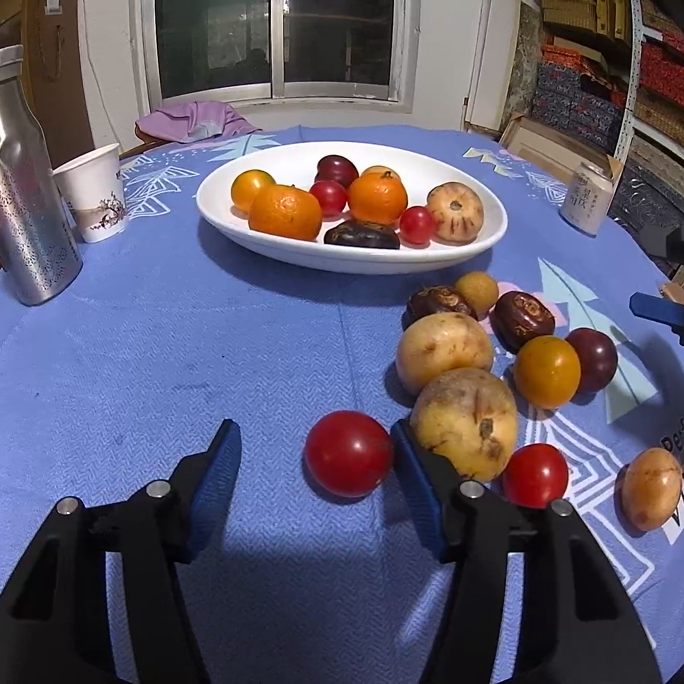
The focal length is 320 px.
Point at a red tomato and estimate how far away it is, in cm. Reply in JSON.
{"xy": [348, 453], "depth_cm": 9.8}
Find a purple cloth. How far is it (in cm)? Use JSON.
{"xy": [197, 121], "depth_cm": 81.3}
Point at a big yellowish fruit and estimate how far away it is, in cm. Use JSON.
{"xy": [466, 421], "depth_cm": 9.9}
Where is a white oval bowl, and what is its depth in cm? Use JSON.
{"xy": [424, 258], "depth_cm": 16.0}
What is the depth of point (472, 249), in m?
0.17
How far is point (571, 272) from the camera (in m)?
0.23
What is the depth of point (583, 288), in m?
0.21
